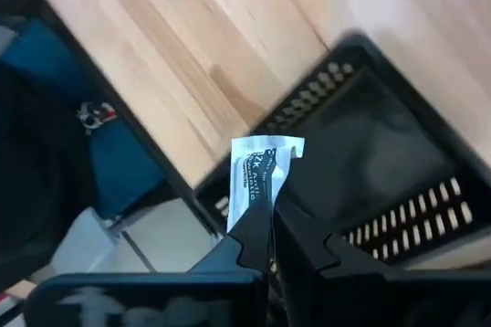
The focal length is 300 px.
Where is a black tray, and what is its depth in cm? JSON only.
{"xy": [389, 179], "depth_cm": 19.6}
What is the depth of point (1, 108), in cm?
54.3
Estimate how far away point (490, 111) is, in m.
0.160
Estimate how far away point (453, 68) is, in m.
0.160
